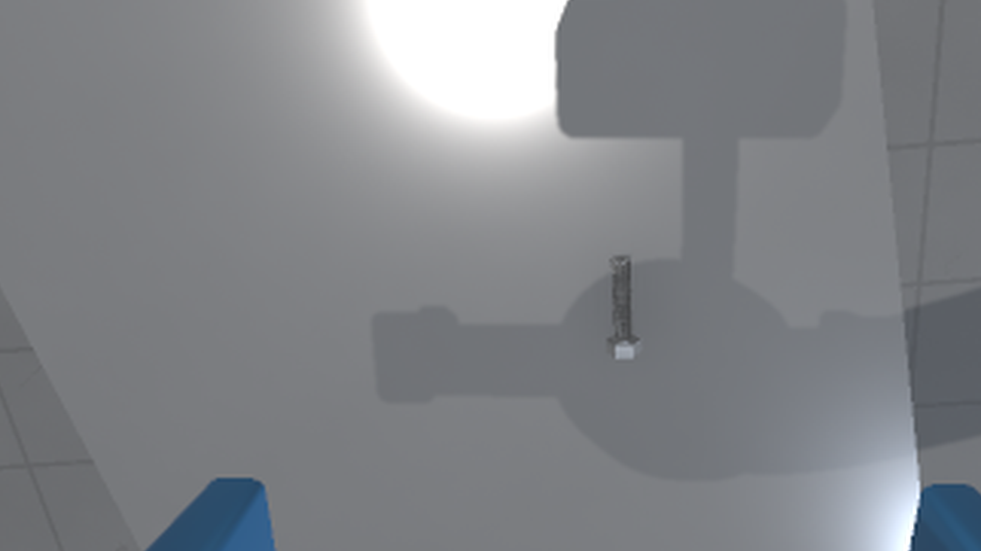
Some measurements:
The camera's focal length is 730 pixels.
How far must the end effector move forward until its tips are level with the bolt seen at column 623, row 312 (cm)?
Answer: 10.3 cm
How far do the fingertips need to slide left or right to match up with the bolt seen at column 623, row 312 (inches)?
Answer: 0.5 in to the right
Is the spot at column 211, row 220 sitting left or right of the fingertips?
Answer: Left
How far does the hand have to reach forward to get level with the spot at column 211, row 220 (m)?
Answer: 0.111 m
